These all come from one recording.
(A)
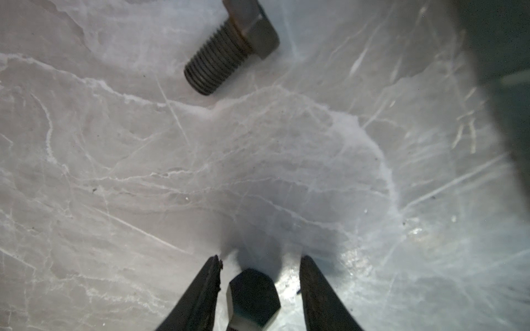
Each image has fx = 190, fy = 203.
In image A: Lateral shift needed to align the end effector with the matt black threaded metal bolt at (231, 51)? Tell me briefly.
Probably 10 millimeters to the left.
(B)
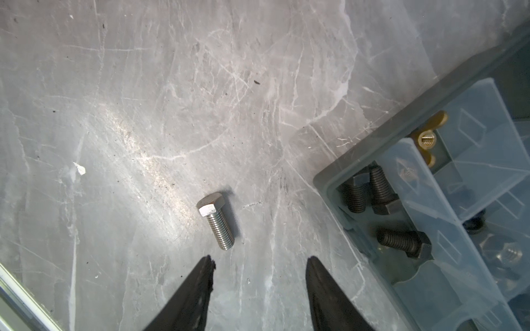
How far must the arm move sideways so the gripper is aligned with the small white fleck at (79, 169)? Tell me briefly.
Best guess: 172 millimeters to the left.
